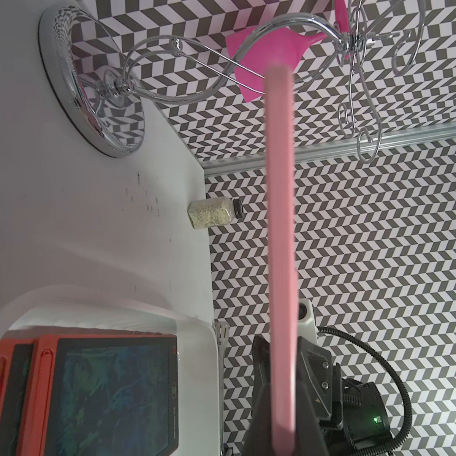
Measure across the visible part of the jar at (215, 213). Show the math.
Actual size ≈ 6.1 cm
Endpoints: (213, 198), (217, 225)
Size in pixels = √((217 − 213)² + (225 − 198)²) = 27 px
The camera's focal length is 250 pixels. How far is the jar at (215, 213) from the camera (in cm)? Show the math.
Distance from the camera = focal length × actual size ÷ size in pixels = 250 × 6.1 ÷ 27 = 56.5 cm
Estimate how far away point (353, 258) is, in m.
0.708
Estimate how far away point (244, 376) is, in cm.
68.9
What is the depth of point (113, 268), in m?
0.337
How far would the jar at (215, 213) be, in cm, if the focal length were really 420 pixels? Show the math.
Distance from the camera = focal length × actual size ÷ size in pixels = 420 × 6.1 ÷ 27 = 94.9 cm
